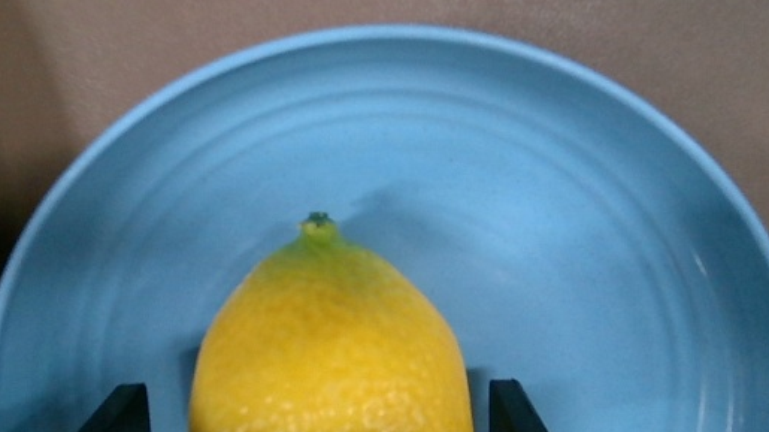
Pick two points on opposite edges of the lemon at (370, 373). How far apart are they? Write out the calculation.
Actual size ≈ 5.4 cm
Opposite edges: (194, 373), (466, 373)
Size in the image = 466 - 194 = 272 px
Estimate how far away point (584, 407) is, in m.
0.147
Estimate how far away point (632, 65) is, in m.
0.146
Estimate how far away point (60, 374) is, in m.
0.139
